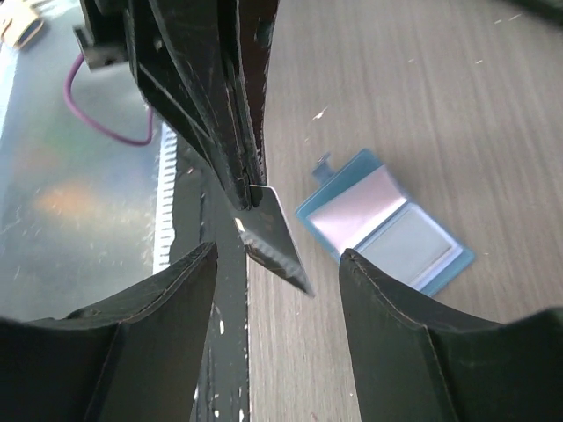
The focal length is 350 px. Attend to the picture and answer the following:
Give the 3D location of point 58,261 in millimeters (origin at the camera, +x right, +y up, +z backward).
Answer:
(-321, -73, -488)

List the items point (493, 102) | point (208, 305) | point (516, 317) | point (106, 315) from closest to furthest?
point (106, 315)
point (208, 305)
point (516, 317)
point (493, 102)

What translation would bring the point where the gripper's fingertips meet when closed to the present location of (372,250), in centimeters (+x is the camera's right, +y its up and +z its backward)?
(9.4, -2.2, -20.2)

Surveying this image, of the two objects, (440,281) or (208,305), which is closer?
(208,305)

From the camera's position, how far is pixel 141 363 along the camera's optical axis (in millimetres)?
70

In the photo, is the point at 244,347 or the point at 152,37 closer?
the point at 152,37

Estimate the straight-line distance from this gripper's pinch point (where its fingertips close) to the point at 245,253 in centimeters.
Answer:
26.2

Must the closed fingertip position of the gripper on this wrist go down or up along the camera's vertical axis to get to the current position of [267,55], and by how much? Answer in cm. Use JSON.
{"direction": "up", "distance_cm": 7.7}

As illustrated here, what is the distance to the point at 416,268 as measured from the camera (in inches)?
13.20

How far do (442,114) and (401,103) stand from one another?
1.87 inches

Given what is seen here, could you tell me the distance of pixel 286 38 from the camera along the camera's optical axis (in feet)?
1.55

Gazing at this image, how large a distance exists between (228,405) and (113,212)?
296mm

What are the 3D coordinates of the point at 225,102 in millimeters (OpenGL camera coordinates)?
(-22, 41, -131)

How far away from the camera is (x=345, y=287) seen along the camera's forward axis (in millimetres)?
130

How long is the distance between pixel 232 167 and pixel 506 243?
30.0cm

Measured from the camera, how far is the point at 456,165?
1.185 feet

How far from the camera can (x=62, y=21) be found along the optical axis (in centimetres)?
64.0

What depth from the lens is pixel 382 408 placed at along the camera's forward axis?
0.08 meters

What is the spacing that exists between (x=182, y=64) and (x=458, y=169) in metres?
0.33

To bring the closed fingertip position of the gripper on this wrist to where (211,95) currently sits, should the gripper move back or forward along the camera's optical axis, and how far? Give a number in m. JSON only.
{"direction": "back", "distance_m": 0.023}

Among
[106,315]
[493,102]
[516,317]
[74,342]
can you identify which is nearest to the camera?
[74,342]

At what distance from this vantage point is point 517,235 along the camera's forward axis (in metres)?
0.33

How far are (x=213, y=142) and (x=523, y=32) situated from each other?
1.338 feet

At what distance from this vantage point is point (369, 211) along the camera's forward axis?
0.36m

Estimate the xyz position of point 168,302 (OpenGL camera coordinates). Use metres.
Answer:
(-0.029, -0.023, -0.086)

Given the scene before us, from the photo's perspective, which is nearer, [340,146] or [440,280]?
[440,280]

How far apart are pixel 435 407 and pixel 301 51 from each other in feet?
1.54
